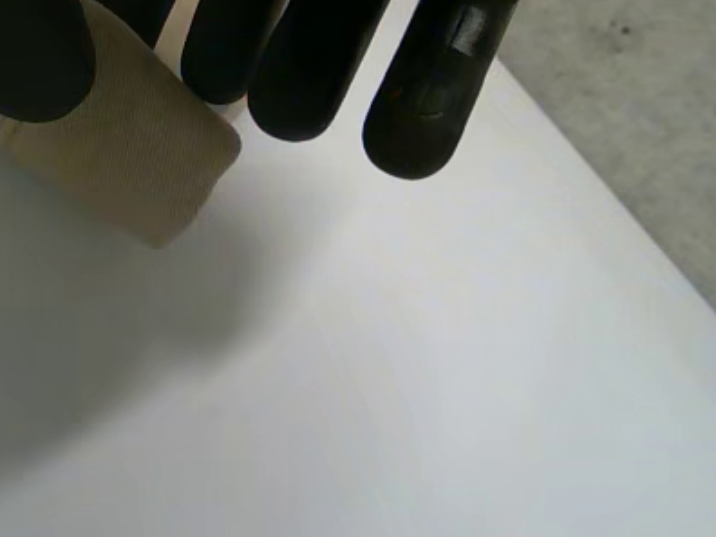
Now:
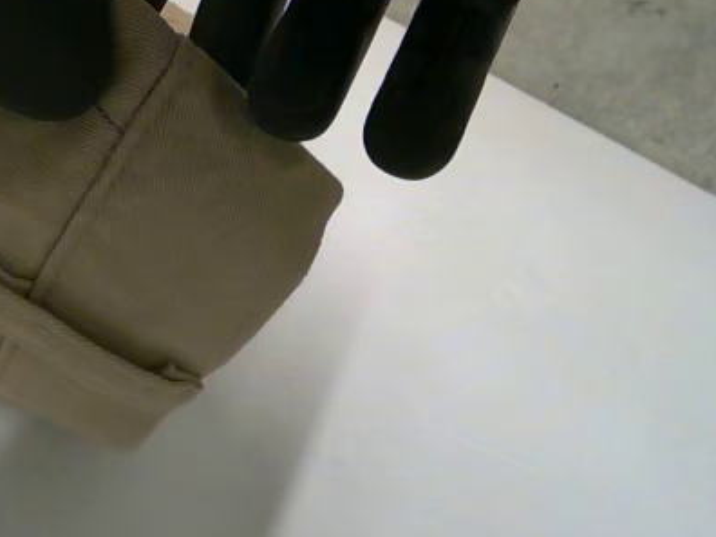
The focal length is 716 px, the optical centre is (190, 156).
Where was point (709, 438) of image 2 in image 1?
out of view
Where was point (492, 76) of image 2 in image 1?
[657, 249]
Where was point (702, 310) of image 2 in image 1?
out of view
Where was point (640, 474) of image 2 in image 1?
out of view
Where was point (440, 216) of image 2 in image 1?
[602, 428]
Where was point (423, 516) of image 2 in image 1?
out of view
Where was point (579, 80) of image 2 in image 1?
out of view
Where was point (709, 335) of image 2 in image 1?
out of view
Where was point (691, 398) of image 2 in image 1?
out of view
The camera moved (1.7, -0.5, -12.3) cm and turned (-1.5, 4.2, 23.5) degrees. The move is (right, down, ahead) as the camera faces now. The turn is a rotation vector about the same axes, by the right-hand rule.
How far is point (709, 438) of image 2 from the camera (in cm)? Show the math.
In image 1: out of view, so can't triangulate
Depth by eye ~ 31.2 cm
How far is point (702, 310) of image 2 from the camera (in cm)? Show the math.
In image 1: out of view, so can't triangulate
Depth by eye ~ 41.3 cm
